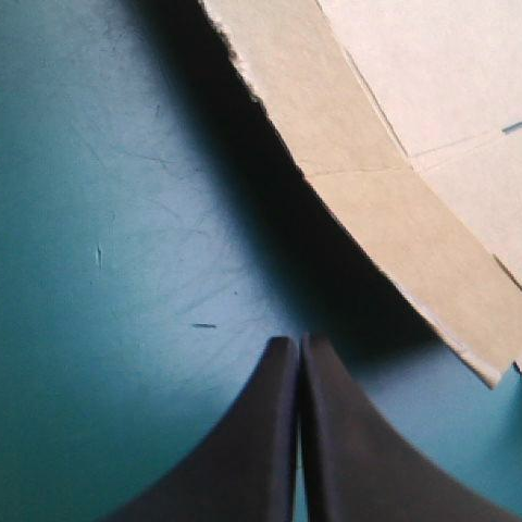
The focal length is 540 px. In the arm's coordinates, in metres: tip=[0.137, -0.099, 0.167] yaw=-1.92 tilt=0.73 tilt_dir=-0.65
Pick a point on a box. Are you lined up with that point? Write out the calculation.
Box: at (473, 163)
Going straight down, the gripper lands at: (234, 395)
Offset right in the image ~ 0.118 m
Offset up in the image ~ 0.110 m
Image right, in the arm's axes = (cos(yaw), sin(yaw)) = (cos(-1.92), sin(-1.92)) = (-0.342, -0.940)
Image up, in the arm's axes = (-sin(yaw), cos(yaw)) = (0.940, -0.342)
Move = offset right * image right + offset up * image up = 0.118 * (-0.342, -0.940) + 0.110 * (0.940, -0.342) = (0.063, -0.149) m
New position = tip + move = (0.137, -0.099) + (0.063, -0.149) = (0.200, -0.248) m
Length of the move = sqrt(0.063**2 + (-0.149)**2) = 0.162 m
Lined up (within 0.02 m)? 0.162 >= 0.02, so no
